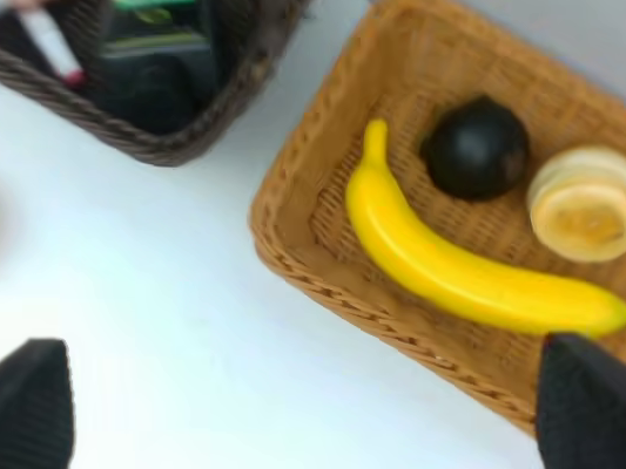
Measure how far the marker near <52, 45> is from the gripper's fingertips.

376 mm

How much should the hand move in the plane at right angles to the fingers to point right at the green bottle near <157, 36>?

left 76 mm, then up 1 mm

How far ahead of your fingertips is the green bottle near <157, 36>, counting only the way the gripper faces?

316 mm

